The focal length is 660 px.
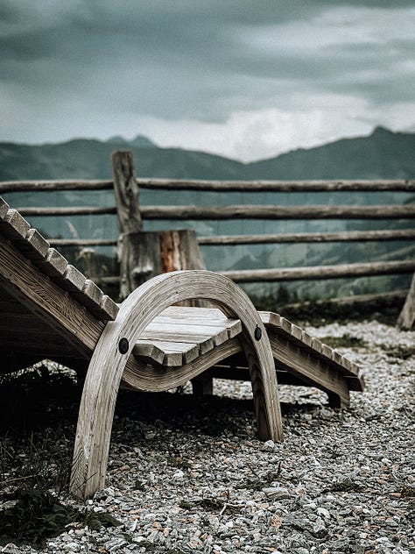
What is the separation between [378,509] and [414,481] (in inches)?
15.6

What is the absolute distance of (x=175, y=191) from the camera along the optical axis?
7.77 metres

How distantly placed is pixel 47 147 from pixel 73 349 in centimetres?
1023

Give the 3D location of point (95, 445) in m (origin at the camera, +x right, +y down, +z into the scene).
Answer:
(-0.39, 0.58, 2.29)

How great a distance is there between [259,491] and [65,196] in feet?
19.0

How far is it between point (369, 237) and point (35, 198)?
13.3 ft

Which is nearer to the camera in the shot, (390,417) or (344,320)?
(390,417)

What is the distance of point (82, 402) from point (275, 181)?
5988 millimetres

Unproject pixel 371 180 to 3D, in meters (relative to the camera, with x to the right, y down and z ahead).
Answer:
(2.04, -1.20, 8.27)

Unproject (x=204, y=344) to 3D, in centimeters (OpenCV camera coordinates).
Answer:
(-1, 28, 273)

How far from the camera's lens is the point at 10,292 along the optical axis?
2180mm

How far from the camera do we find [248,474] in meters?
2.67

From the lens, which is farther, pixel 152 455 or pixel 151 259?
pixel 151 259

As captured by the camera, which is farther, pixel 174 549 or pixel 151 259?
pixel 151 259

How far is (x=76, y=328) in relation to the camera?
7.57 feet

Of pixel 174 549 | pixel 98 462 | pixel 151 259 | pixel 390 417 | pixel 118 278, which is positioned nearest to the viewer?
pixel 174 549

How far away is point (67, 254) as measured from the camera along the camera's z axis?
7.71 m

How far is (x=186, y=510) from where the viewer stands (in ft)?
7.45

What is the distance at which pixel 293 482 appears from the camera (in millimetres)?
2594

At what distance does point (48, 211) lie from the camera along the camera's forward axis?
7645 mm

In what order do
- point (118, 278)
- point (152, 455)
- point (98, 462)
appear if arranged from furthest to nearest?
point (118, 278), point (152, 455), point (98, 462)

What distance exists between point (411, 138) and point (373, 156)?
885mm

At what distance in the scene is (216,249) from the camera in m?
8.09
